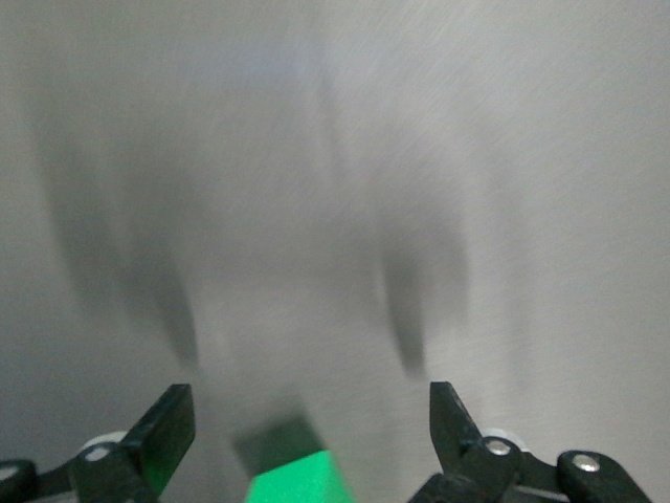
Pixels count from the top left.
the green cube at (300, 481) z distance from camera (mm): 168
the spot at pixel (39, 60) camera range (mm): 156
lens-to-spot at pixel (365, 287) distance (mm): 165
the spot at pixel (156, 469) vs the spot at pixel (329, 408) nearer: spot at pixel (156, 469)
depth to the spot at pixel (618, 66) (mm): 146
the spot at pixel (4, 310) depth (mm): 176
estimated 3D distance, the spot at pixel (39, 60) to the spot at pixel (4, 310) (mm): 106
